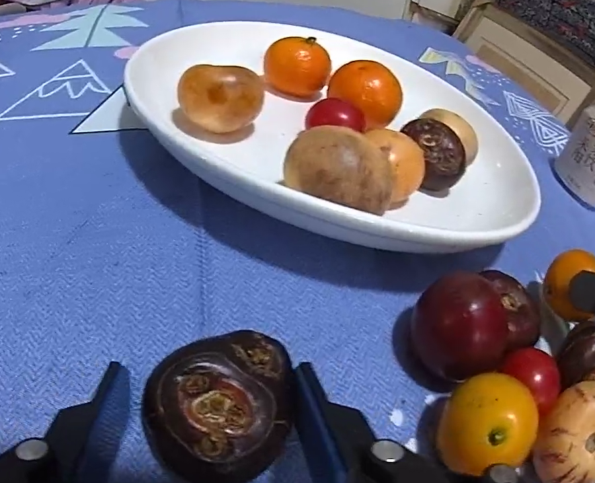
[request] How far is the spot at 434,408 from where the picture was taken?
[reply] ~139 millimeters
[request] How far is the spot at 471,1 from where the picture was taken?
[reply] ~1284 millimeters
[request] How far is the spot at 545,217 from where the picture was taken?
[reply] ~274 millimeters
[request] How far is the spot at 294,296 from where the picture was taken?
[reply] ~158 millimeters
[request] How far is the spot at 378,1 from where the picture was taken?
[reply] ~1289 millimeters
[request] How far is the spot at 491,412 from where the picture was taken?
[reply] ~105 millimeters
